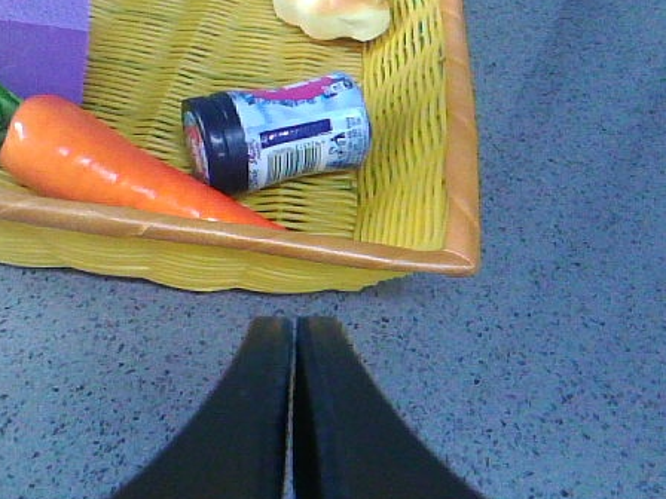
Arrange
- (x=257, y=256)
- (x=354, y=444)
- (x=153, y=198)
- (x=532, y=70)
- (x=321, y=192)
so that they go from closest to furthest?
(x=354, y=444), (x=257, y=256), (x=153, y=198), (x=321, y=192), (x=532, y=70)

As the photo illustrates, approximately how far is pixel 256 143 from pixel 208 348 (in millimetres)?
90

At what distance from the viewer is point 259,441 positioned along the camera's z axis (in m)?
0.078

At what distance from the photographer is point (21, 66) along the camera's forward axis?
326mm

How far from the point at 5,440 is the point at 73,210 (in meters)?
0.095

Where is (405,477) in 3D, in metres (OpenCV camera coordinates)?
(0.007, 0.022, 0.073)

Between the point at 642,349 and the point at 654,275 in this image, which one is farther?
the point at 654,275

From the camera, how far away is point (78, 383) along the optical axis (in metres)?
0.287

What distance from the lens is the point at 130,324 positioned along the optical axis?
0.307 meters

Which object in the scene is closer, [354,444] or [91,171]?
[354,444]

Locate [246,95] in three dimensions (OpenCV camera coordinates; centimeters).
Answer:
(-3.9, -7.0, 32.6)

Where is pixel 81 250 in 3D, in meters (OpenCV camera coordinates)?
(-0.096, 0.000, 0.275)

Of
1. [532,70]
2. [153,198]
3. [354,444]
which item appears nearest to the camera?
[354,444]

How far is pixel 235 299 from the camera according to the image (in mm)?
322

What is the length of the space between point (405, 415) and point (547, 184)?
0.169 metres

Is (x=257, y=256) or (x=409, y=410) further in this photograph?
(x=409, y=410)

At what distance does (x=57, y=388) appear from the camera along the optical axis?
28.4 centimetres

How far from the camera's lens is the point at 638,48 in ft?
1.669

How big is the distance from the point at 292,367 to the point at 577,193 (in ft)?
1.116

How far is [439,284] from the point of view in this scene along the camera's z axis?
1.144ft

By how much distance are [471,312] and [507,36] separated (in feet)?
0.776

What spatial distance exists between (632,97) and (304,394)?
438 millimetres

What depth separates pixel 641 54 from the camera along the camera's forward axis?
0.504 m
